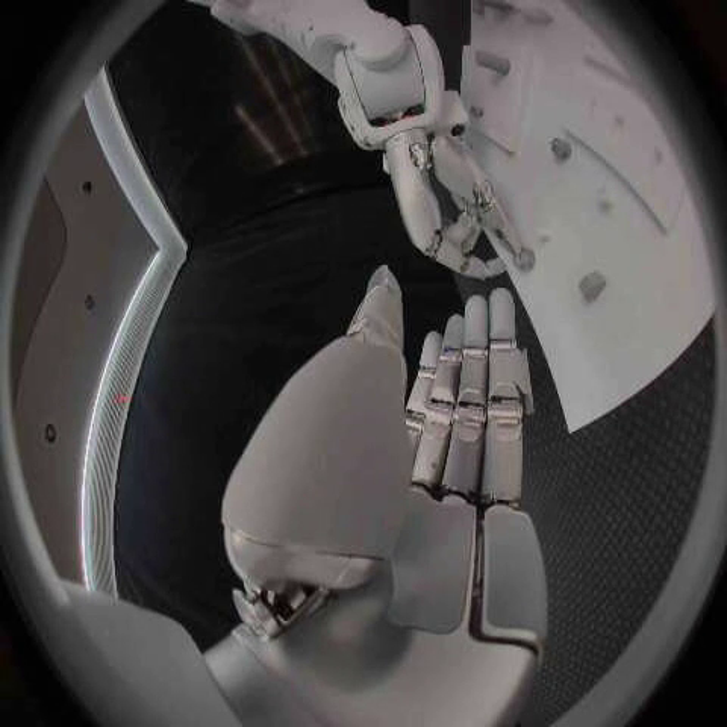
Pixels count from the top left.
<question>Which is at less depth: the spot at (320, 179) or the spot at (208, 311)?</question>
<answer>spot at (208, 311)</answer>
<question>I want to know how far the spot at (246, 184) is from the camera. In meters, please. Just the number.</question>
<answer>1.081</answer>
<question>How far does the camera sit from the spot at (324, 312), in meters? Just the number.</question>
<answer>0.796</answer>
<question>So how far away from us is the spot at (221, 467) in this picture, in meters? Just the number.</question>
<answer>0.595</answer>
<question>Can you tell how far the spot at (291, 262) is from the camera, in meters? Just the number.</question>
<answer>0.958</answer>
